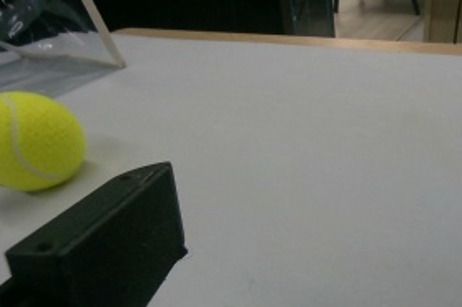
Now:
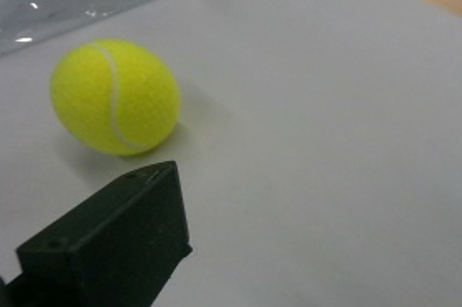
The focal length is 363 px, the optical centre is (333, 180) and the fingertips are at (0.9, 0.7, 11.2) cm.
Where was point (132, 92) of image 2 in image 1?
[31, 122]
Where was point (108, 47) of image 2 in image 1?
[7, 94]
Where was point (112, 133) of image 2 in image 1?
[16, 161]
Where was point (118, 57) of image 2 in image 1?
[17, 98]
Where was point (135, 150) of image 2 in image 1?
[43, 178]
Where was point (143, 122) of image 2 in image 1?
[46, 147]
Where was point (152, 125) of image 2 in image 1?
[55, 150]
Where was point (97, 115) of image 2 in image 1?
out of view
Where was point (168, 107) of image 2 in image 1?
[70, 135]
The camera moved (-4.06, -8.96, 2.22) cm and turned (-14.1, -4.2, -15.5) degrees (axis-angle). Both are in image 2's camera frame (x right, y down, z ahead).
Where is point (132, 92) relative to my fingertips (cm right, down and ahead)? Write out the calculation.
In image 1: (31, 122)
Lens distortion: small
With the camera's turn undone = (31, 122) rotated by (14.1, 4.2, 15.5) degrees = (85, -50)
Disparity in y = -50 − 92 = -142 px
Pixels from centre = -50 − 180 = -230 px
Depth = (focal length × move down − pixels from centre × move ahead) ÷ disparity = (363 × (-8.96) − (-230) × 2.22) ÷ (-142) = (-3252.48 − (-510.6)) ÷ (-142) = -2741.88 ÷ (-142) = 19.3 cm
Right of the camera ≈ -10.8 cm
Down from the camera ≈ -4.8 cm
Offset = (right, down, depth) − fingertips = (-10.8, -4.8, 19.3) − (0.9, 0.7, 11.2) = (-11.7, -5.5, 8.1) cm
Between the fingers? no
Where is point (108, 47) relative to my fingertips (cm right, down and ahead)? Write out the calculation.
In image 1: (7, 94)
Lens distortion: small
With the camera's turn undone = (7, 94) rotated by (14.1, 4.2, 15.5) degrees = (64, -88)
Disparity in y = -88 − 47 = -135 px
Pixels from centre = -88 − 180 = -268 px
Depth = (focal length × move down − pixels from centre × move ahead) ÷ disparity = (363 × (-8.96) − (-268) × 2.22) ÷ (-135) = (-3252.48 − (-594.96)) ÷ (-135) = -2657.52 ÷ (-135) = 19.7 cm
Right of the camera = (x − centre x) × depth ÷ focal length = (108 − 333) × 19.7 ÷ 363 = -12.2 cm
Down from the camera = (y − centre y) × depth ÷ focal length = (47 − 180) × 19.7 ÷ 363 = -7.2 cm
Offset = (right, down, depth) − fingertips = (-12.2, -7.2, 19.7) − (0.9, 0.7, 11.2) = (-13.1, -7.9, 8.5) cm
Between the fingers? no
